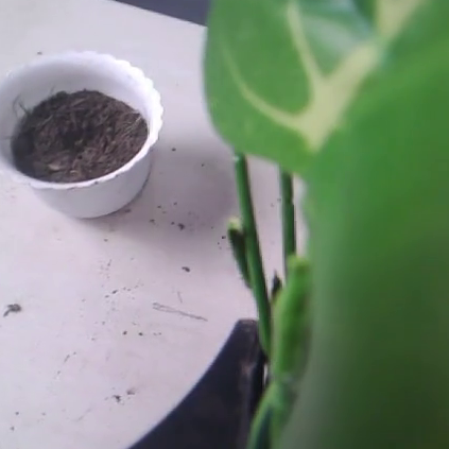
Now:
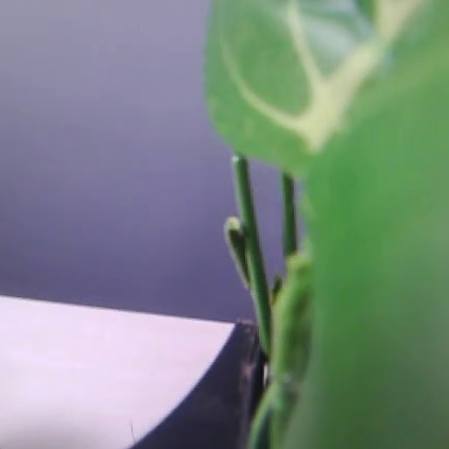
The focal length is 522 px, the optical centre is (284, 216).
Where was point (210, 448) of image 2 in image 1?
on the gripper
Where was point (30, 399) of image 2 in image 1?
[200, 119]
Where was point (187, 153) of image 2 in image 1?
out of view
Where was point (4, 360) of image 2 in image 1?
[173, 81]
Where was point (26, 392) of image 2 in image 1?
[195, 112]
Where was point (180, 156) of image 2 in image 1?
out of view
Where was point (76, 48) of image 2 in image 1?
out of view
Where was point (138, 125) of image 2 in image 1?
out of view
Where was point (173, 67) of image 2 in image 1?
out of view
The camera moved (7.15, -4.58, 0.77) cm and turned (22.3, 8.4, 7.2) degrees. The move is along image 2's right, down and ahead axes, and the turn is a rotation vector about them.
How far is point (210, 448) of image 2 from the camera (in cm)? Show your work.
Match in image 1: it moves with the camera, so can't triangulate
Depth ≈ 6.8 cm
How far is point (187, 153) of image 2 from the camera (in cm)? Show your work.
Match in image 1: out of view, so can't triangulate
Depth ≈ 76.0 cm
